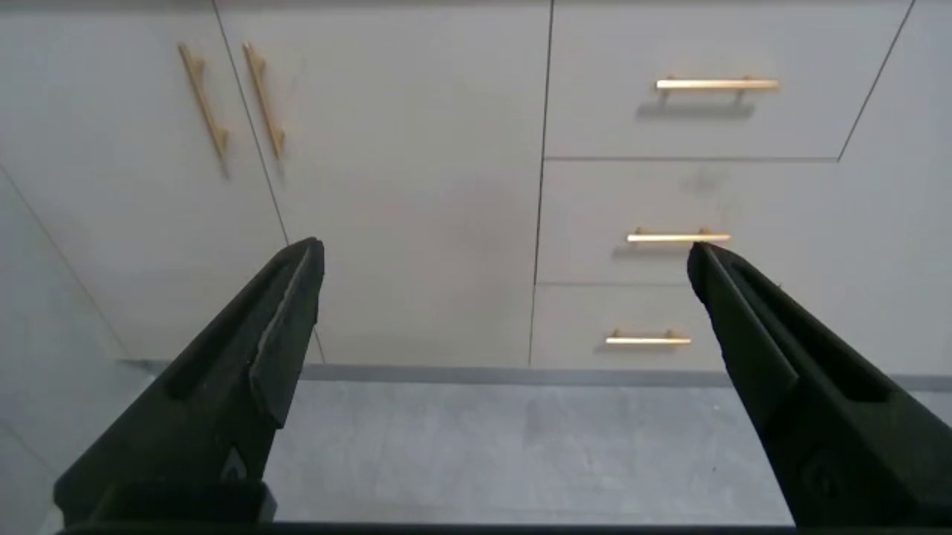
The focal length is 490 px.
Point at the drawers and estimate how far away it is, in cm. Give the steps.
Location: (714, 134)
Edges: (550, 81), (872, 80)
Apparent span = sqrt((872 - 550)**2 + (81 - 80)**2) = 322 px
Real span ~ 37.0 cm
Distance from the camera = focal length * real span / apparent span = 490 * 37.0 / 322 = 56.3 cm
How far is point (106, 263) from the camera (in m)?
0.791
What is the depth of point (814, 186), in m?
0.639
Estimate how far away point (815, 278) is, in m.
0.734
